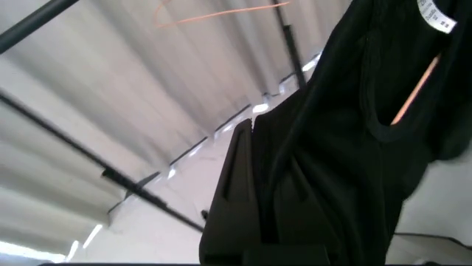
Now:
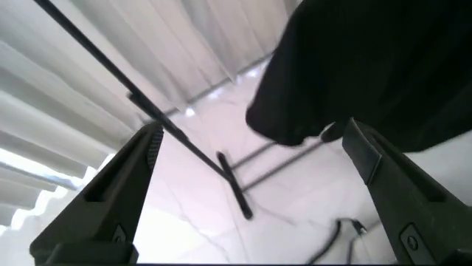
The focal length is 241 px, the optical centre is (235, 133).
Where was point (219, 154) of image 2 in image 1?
[204, 213]
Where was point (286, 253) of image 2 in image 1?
out of view
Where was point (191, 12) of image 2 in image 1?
[163, 85]
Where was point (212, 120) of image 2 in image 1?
[194, 178]
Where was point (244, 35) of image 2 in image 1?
[215, 97]
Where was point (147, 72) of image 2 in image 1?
[127, 142]
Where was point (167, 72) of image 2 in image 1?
[146, 138]
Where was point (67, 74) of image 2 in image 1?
[48, 154]
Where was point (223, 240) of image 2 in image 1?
out of view
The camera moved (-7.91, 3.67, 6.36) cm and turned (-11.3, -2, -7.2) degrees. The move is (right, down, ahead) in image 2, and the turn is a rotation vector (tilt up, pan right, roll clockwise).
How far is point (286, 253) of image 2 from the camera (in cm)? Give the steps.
In image 1: out of view, so can't triangulate
Estimated depth ~ 97.7 cm
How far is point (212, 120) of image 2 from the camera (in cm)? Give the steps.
In image 1: (194, 178)
Lens distortion: small
Corrected for the turn = (194, 178) rotated by (11.3, 2, 7.2) degrees = (201, 125)
Parallax in x = 201 - 212 = -11 px
Pixels from centre = 201 - 235 = -34 px
Depth = (focal length * move right - pixels from centre * move ahead) / parallax = (241 * (-7.91) - (-34) * 6.36) / (-11) = (-1906.31 - (-216.24)) / (-11) = -1690.07 / (-11) = 153.6 cm
